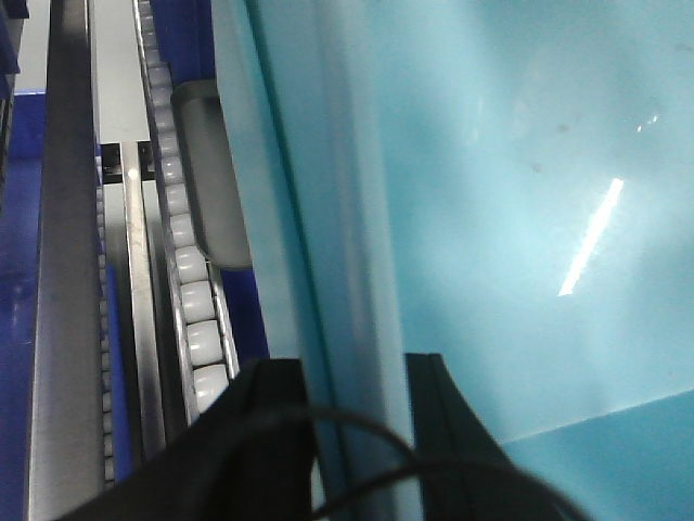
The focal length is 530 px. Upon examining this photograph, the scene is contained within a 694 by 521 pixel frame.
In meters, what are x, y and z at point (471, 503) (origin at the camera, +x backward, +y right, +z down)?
(-0.067, 0.017, 0.033)

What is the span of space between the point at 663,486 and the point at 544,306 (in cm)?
7.9

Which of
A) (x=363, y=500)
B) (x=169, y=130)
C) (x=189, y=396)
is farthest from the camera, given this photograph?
(x=169, y=130)

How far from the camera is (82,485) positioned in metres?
0.292

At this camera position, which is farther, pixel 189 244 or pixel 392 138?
pixel 189 244

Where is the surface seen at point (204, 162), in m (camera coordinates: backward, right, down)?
(-0.521, -0.126, -0.072)

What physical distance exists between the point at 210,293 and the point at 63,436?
15.9cm

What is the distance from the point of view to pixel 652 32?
21.9 centimetres

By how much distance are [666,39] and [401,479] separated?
0.727 feet

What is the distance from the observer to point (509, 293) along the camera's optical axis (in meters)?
0.207

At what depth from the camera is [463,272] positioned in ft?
0.682

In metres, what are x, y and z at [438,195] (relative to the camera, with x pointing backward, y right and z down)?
(-0.211, 0.041, -0.016)

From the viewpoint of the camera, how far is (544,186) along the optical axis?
20.9 centimetres

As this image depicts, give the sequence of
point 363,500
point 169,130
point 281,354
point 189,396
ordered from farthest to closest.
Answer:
point 169,130
point 189,396
point 281,354
point 363,500

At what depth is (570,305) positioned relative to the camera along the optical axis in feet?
0.678

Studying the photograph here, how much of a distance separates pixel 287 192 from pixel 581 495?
177 mm

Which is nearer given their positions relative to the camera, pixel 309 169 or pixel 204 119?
pixel 309 169

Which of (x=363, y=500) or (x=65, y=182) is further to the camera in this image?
(x=65, y=182)

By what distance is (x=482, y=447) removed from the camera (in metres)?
0.078

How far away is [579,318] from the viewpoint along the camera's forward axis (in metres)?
0.207

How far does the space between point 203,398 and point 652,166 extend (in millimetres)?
315

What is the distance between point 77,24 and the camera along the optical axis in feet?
1.750

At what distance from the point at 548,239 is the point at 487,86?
0.210ft
